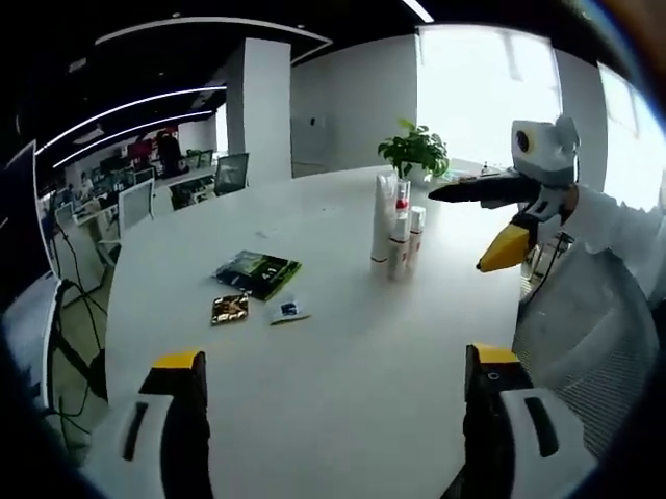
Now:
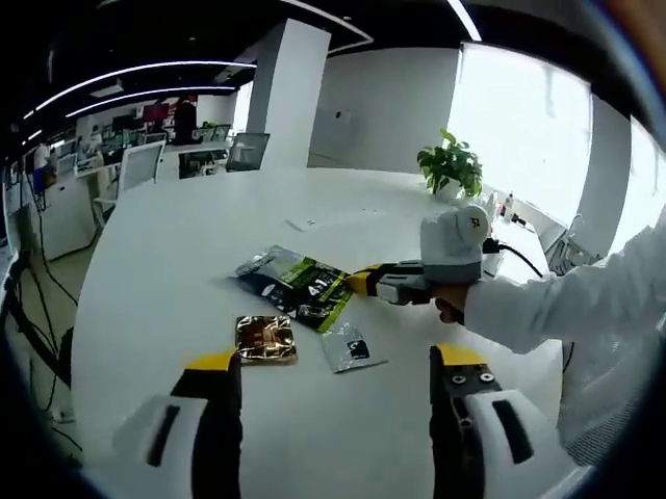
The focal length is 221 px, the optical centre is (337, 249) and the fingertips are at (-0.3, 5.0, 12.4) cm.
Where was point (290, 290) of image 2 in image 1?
[250, 278]
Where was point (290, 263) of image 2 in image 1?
[252, 260]
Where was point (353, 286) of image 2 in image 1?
[295, 268]
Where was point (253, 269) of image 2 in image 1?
[226, 269]
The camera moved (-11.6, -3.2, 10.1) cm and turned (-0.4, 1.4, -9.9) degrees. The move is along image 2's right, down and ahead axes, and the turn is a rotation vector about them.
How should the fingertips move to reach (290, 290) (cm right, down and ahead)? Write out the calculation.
Match in image 1: (250, 278)
Lens distortion: too large to triangulate
Depth ≈ 27.7 cm
Right of the camera ≈ -6.0 cm
Down from the camera ≈ 5.3 cm
From the fingertips = (right, down, depth) - fingertips = (-6.0, 5.3, 27.7) - (-0.3, 5.0, 12.4) = (-5.7, 0.3, 15.3) cm
Would closing now pinch that exact spot? no
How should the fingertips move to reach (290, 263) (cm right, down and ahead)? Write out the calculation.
Match in image 1: (252, 260)
Lens distortion: too large to triangulate
Depth ≈ 33.0 cm
Right of the camera = (x - centre x) · depth / focal length = (290 - 337) · 33.0 / 221 = -7.0 cm
Down from the camera = (y - centre y) · depth / focal length = (263 - 249) · 33.0 / 221 = 2.1 cm
From the fingertips = (right, down, depth) - fingertips = (-7.0, 2.1, 33.0) - (-0.3, 5.0, 12.4) = (-6.7, -2.9, 20.6) cm
Would closing now pinch that exact spot? no
